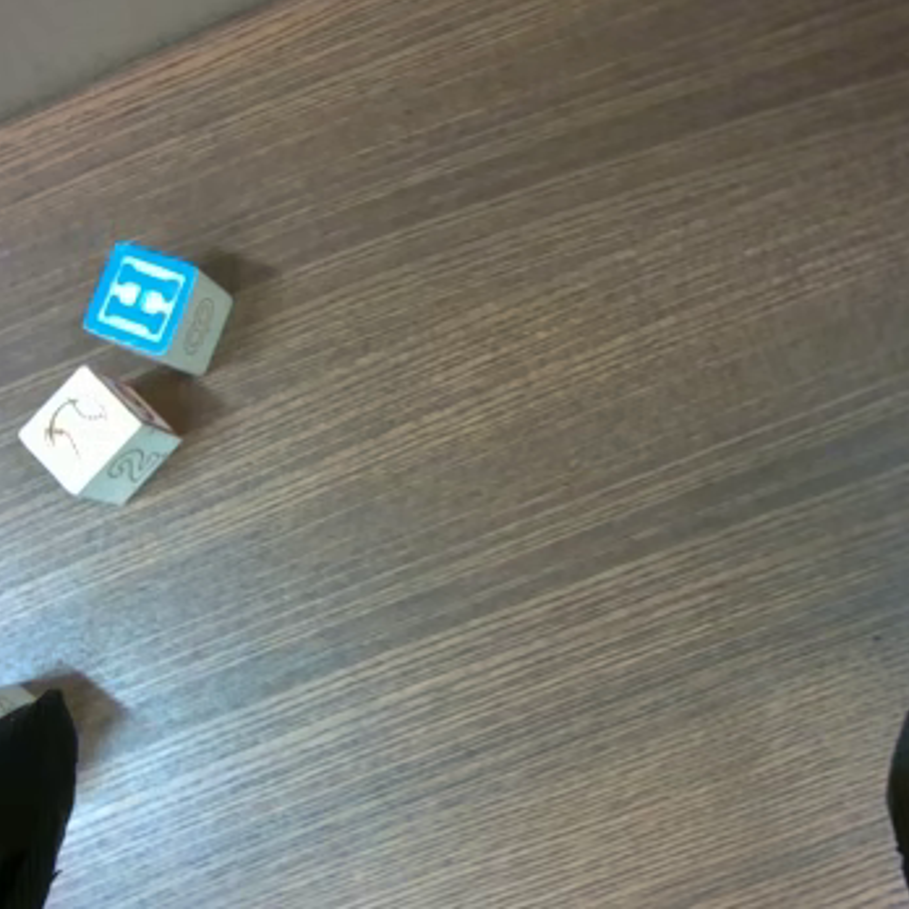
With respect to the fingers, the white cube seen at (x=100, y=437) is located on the left.
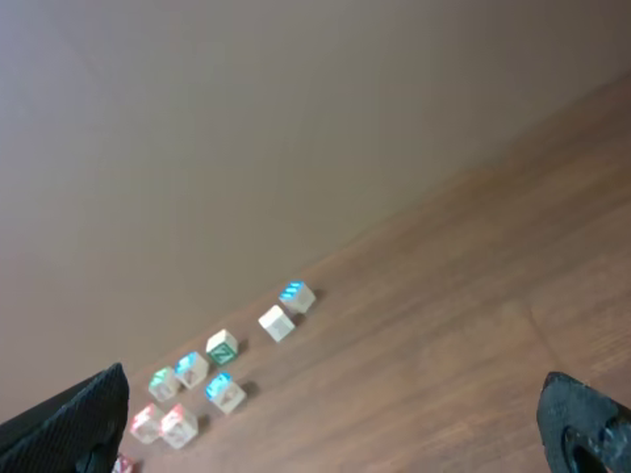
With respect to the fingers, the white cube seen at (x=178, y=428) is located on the left.
